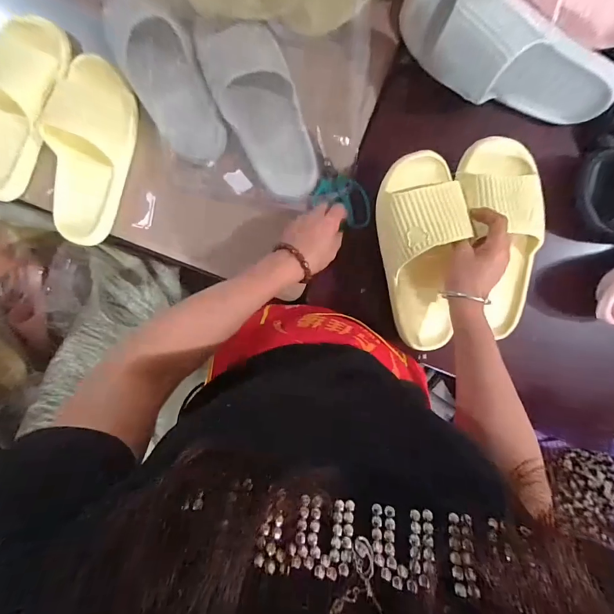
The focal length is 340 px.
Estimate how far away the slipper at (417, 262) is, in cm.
43.4
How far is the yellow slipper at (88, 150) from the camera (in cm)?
46.6
